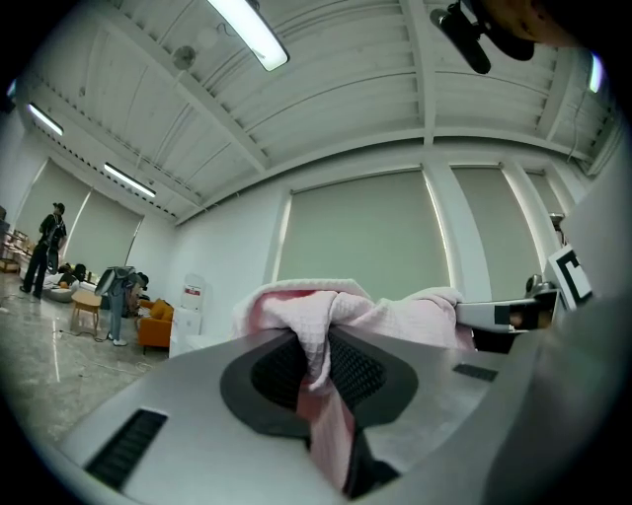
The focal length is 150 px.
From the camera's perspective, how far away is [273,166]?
1.730 m

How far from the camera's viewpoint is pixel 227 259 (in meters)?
1.764

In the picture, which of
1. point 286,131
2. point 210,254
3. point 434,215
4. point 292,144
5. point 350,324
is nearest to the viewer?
point 350,324

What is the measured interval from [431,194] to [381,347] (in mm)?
1619

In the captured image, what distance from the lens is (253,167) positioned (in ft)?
6.317

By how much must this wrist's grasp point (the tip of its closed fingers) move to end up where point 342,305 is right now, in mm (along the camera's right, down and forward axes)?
(11, -16, -6)

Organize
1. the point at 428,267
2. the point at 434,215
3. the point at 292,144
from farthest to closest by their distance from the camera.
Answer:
the point at 292,144 → the point at 434,215 → the point at 428,267

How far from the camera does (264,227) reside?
5.442 feet

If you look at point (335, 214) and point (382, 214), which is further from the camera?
point (335, 214)

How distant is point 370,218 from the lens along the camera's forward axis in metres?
1.333

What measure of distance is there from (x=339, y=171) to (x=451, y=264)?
1416 millimetres

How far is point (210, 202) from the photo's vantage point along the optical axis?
8.137 ft

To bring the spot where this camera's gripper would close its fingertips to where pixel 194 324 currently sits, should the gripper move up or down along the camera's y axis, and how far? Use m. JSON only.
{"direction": "down", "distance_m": 0.839}

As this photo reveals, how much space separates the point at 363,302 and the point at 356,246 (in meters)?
1.232

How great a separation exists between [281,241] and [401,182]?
4.675 feet

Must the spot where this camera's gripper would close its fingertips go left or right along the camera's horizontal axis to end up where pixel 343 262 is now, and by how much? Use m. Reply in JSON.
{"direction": "right", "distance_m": 0.232}

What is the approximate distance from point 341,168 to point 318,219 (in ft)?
2.063

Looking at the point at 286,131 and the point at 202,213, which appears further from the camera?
the point at 202,213

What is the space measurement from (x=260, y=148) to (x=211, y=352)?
219.0 cm

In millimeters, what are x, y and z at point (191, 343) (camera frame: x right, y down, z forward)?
(-912, 667, 805)

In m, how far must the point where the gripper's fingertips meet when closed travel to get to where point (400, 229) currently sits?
1.314

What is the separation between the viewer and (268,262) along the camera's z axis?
1476 millimetres

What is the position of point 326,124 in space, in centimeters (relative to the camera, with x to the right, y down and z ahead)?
(11.3, -136.6, 130.1)

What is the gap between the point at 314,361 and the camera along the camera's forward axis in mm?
88

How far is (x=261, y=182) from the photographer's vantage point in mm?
2090

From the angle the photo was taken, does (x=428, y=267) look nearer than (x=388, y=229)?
Yes

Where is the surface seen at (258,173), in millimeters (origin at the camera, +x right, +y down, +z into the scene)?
(-793, -1105, 1848)
